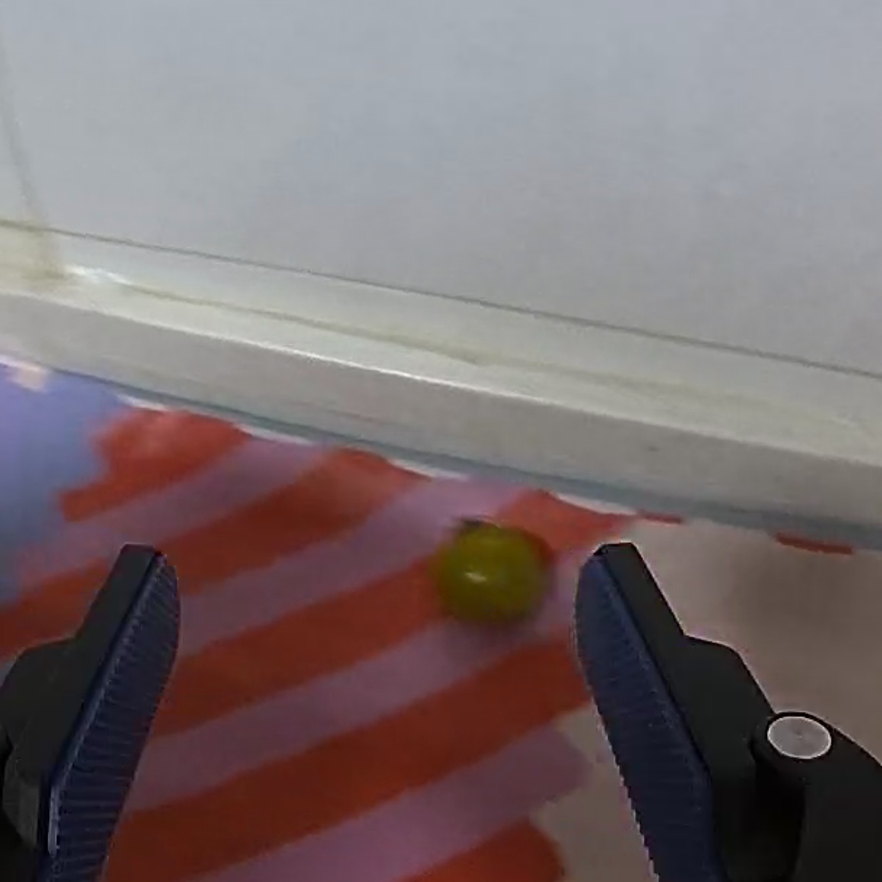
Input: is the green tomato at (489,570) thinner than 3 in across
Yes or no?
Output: Yes.
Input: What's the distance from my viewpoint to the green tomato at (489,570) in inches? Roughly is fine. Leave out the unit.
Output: 9
